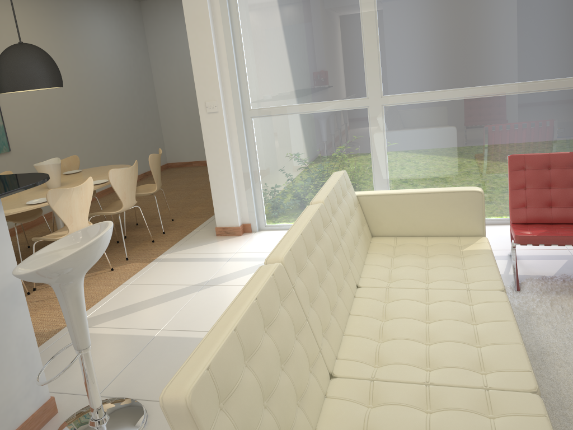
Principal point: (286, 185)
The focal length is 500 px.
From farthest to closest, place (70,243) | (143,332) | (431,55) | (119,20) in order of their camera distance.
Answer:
1. (119,20)
2. (431,55)
3. (143,332)
4. (70,243)

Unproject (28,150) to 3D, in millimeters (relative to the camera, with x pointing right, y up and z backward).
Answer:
(-3393, 458, -6509)

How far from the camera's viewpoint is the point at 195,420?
110cm

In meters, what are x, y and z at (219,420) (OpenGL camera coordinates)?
(-0.16, -0.56, -1.18)

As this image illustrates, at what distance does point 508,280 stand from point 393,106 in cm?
188

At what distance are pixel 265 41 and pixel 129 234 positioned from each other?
2680 millimetres

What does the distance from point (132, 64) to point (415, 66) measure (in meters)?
6.06

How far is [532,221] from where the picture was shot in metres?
3.56

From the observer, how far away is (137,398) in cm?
263

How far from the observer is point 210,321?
3386mm

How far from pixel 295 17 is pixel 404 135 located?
1.50m

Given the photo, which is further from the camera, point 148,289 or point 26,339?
point 148,289

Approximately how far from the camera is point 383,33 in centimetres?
445

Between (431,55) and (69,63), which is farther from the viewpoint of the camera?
(69,63)

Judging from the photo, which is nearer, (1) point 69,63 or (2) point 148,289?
(2) point 148,289

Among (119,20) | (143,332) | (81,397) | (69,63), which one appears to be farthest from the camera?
(119,20)

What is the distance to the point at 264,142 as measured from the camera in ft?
16.4

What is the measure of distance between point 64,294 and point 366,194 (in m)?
1.92

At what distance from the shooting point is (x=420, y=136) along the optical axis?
15.0ft

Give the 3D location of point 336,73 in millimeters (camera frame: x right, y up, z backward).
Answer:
(465, 1056, -4648)

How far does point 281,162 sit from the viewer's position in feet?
16.4

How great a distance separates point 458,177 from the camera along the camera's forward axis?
4.59 meters

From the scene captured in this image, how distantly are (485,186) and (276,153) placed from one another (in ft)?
6.60
